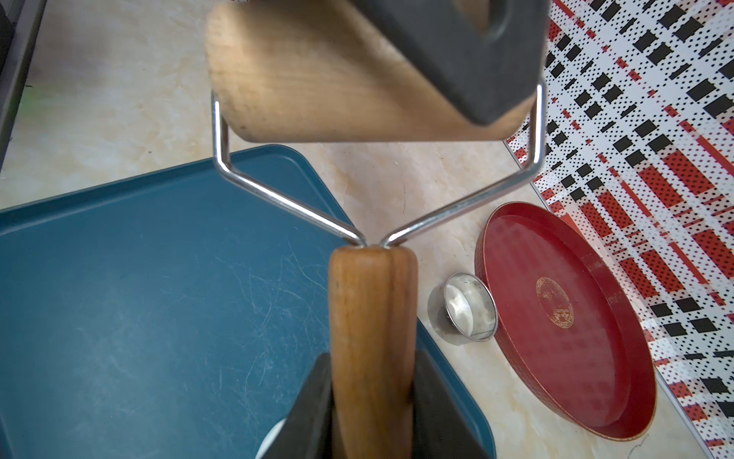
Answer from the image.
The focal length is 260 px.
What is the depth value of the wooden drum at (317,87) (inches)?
about 2.5 in
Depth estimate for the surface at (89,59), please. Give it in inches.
about 10.9 in
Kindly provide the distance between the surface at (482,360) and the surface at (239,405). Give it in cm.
about 25.0 cm
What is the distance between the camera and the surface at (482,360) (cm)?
about 29.4 cm
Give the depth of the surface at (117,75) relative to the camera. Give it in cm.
about 28.0 cm
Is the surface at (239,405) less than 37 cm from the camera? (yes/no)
yes
